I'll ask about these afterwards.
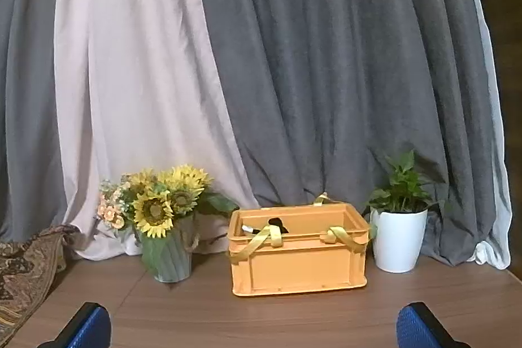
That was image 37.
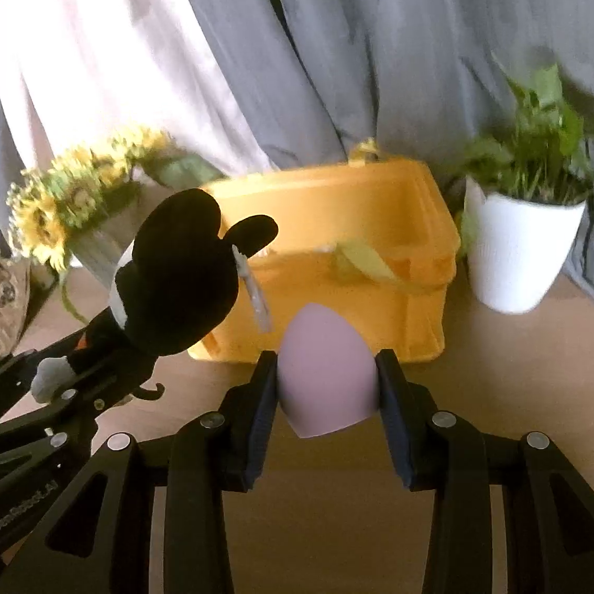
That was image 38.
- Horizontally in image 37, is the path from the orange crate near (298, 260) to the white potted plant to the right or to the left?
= right
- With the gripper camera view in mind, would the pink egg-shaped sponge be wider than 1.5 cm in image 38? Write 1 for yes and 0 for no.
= 1
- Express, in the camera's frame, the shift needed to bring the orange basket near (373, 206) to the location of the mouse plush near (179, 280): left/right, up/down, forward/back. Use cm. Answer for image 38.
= 11.3 to the left / 8.6 down / 28.6 back
